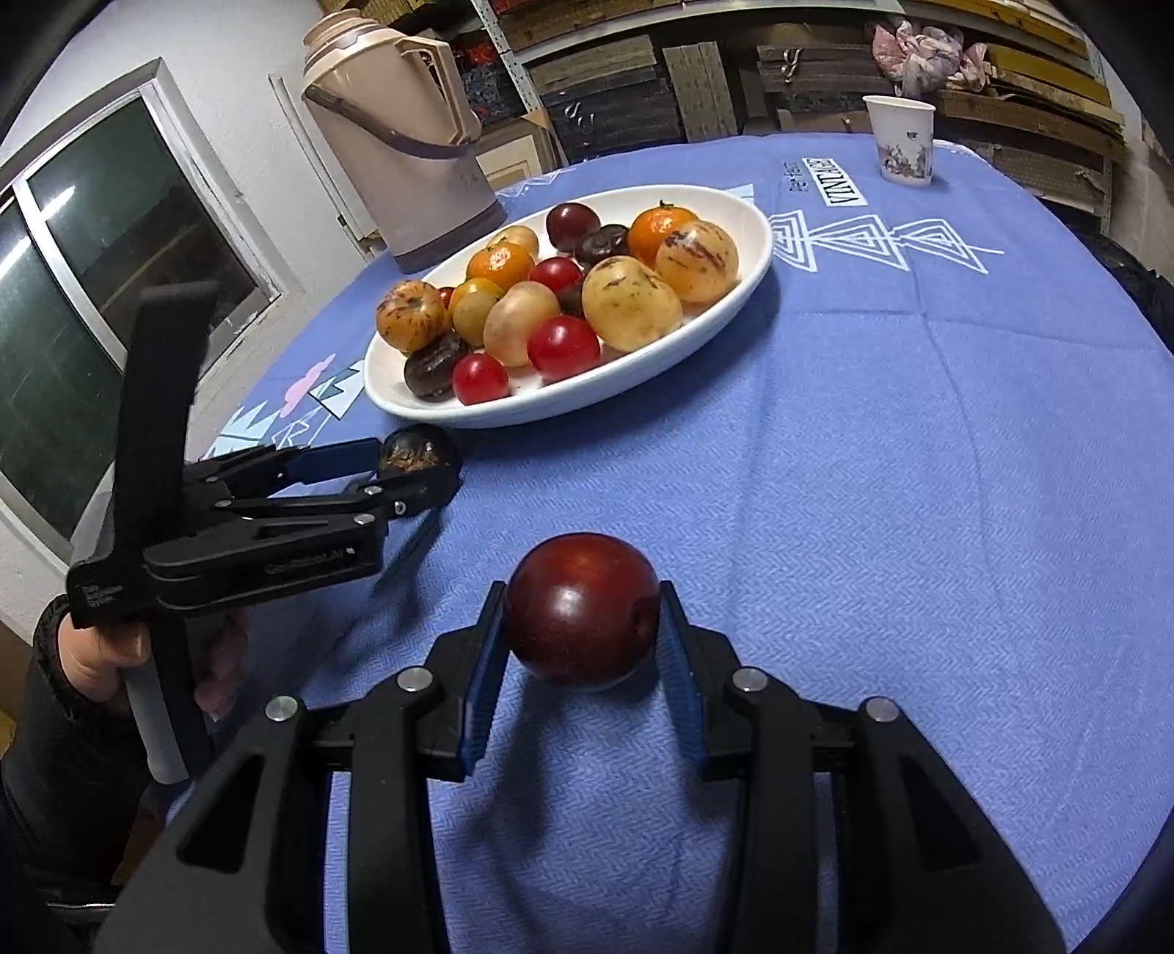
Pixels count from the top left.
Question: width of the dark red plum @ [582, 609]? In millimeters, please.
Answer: 39 mm

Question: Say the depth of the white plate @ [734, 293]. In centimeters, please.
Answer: 16.4 cm

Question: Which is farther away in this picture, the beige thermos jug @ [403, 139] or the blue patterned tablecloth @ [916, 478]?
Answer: The beige thermos jug

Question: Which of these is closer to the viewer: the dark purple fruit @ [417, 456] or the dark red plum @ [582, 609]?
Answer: The dark red plum

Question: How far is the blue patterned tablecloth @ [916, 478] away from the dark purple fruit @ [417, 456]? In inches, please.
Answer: 8.2 in

